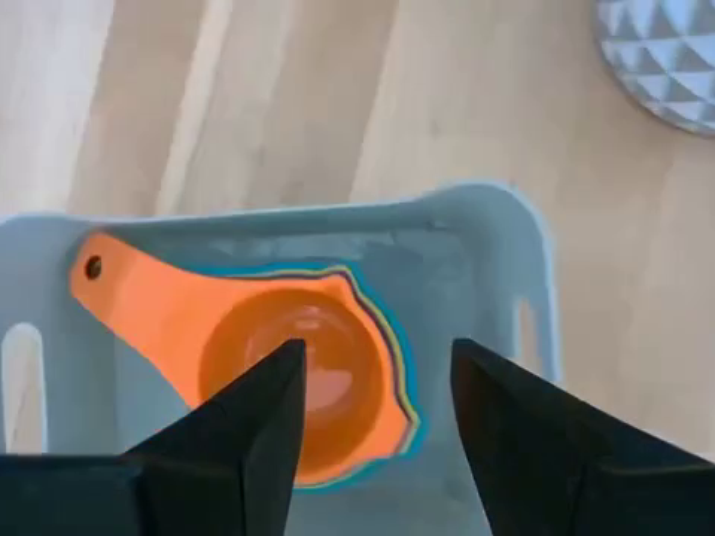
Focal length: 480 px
Q: Please tell me the depth of the orange cup near (335, 372) as seen from the camera.
A: 16.8 centimetres
Q: What's the distance from my viewpoint to pixel (353, 85)?
A: 23.5 centimetres
Q: Does pixel (647, 37) lie farther from the camera than pixel (529, 90)? Yes or no?
A: no
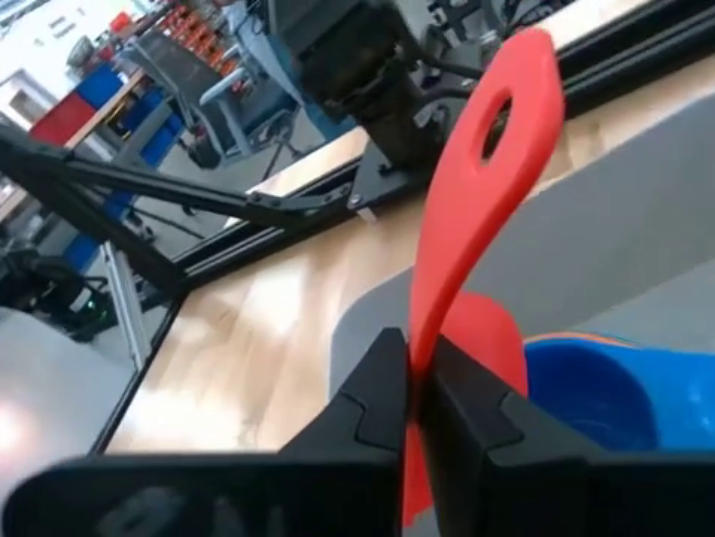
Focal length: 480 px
Q: Please tell me the depth of the blue cup near (596, 391) as seen from the camera.
A: 15.0 centimetres
Q: What's the distance from my viewpoint to pixel (179, 194)?
A: 48.4 centimetres
Q: Does pixel (490, 197) lie farther from the camera than pixel (674, 205)? Yes or no?
A: no
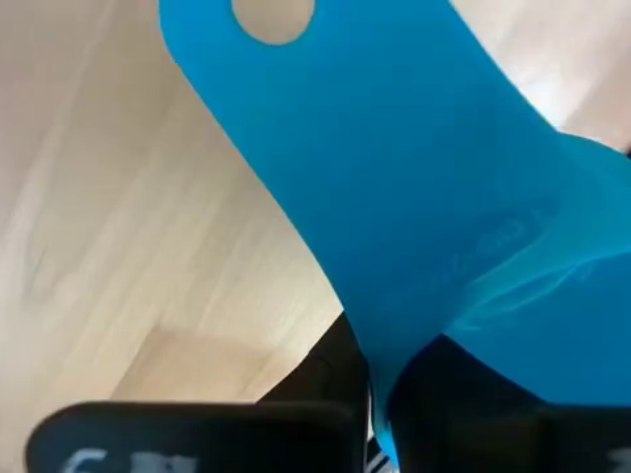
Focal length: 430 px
Q: Please tell me the depth of pixel (262, 252) as seen from the camera.
A: 14.8 centimetres
Q: What's the distance from my viewpoint to pixel (47, 355)?
A: 13.7 centimetres
Q: Does pixel (11, 436) lie farther from the camera than pixel (193, 105)? Yes or no?
A: yes
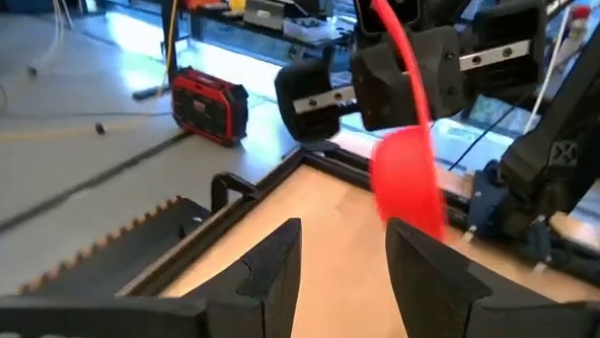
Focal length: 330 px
Q: Please tell me the depth of pixel (108, 22) as seen from the camera.
A: 394.9 centimetres
Q: What's the distance from my viewpoint to the red measuring cup near (404, 175)?
A: 15.2 centimetres
Q: Does pixel (461, 193) lie farther from the camera than pixel (363, 103)? Yes or no?
A: yes
